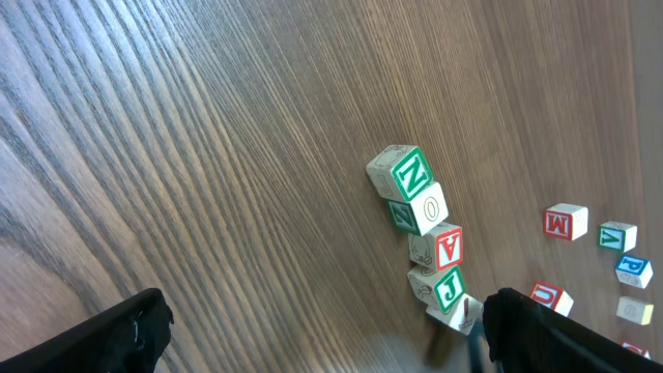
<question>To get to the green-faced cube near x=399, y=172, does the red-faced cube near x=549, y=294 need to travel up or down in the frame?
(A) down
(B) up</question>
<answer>(B) up</answer>
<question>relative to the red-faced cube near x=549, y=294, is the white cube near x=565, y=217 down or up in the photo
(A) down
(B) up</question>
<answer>(B) up</answer>
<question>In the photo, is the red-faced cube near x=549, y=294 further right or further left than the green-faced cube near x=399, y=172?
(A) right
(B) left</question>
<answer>(A) right</answer>
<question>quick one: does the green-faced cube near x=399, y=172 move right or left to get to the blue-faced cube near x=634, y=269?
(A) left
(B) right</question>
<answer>(B) right</answer>
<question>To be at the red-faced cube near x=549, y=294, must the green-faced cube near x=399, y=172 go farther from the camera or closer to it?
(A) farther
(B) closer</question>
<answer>(A) farther</answer>
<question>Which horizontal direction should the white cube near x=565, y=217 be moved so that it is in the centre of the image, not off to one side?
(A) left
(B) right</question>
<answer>(A) left</answer>
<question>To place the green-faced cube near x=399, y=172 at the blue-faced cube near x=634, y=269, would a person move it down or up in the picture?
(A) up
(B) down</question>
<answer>(B) down</answer>
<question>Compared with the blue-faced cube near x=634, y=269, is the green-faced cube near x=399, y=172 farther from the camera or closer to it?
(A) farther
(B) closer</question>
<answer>(B) closer</answer>
